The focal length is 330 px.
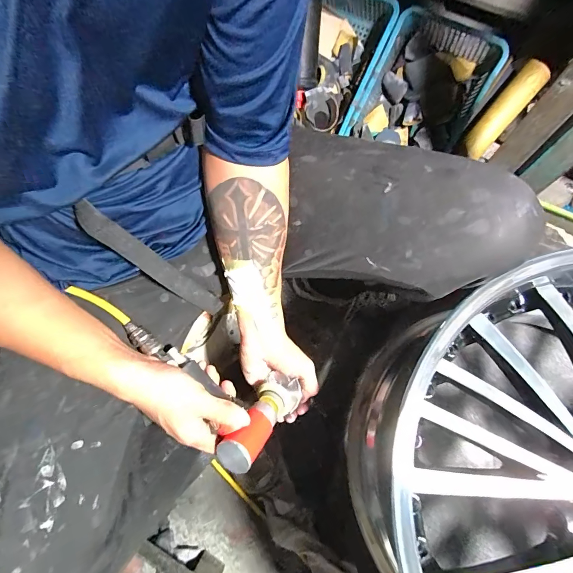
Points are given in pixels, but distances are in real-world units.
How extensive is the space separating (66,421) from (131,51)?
0.335 metres

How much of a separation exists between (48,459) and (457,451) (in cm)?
55.5

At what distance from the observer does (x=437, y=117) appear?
29.42 inches

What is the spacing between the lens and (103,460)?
344 millimetres

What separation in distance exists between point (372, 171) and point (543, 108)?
0.325 m

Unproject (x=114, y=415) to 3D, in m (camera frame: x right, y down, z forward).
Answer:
(-0.186, 0.139, 0.359)

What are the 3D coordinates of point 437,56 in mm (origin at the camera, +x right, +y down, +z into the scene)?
(332, -508, 734)

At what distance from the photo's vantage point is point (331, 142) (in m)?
0.376

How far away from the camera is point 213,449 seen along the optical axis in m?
0.373

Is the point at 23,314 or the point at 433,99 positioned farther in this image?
the point at 433,99

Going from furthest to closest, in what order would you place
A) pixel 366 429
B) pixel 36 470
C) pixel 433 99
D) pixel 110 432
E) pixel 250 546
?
pixel 433 99 → pixel 250 546 → pixel 366 429 → pixel 110 432 → pixel 36 470

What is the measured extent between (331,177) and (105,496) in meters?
0.402

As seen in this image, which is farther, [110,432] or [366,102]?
[366,102]

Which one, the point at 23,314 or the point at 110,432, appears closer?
the point at 23,314

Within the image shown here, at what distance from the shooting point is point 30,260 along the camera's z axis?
353 millimetres

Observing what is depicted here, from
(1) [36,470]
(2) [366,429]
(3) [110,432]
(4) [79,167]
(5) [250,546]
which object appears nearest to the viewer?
(4) [79,167]

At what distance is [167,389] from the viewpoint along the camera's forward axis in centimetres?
33.2

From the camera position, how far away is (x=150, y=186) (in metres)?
0.330

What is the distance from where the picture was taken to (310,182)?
0.370m

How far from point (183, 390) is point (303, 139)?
30.5 centimetres

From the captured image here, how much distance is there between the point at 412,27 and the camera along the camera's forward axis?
0.740m

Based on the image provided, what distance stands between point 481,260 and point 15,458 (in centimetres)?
46.8

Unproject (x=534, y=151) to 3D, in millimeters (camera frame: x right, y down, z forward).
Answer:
(387, -211, 519)
